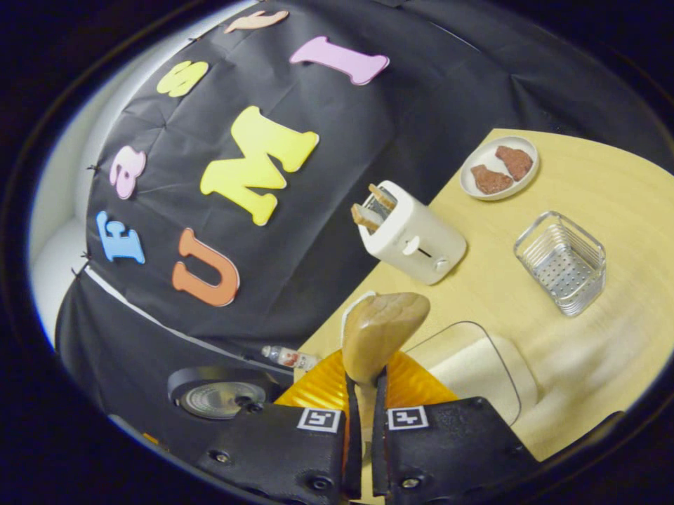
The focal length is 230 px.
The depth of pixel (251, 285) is 78.6 cm.
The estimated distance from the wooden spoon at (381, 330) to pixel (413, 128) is 67.8 cm.
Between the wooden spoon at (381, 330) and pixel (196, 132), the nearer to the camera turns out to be the wooden spoon at (381, 330).
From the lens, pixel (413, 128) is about 54.5 cm away.
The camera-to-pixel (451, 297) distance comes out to 35.6 cm.
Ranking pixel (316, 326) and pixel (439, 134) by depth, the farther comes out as pixel (316, 326).
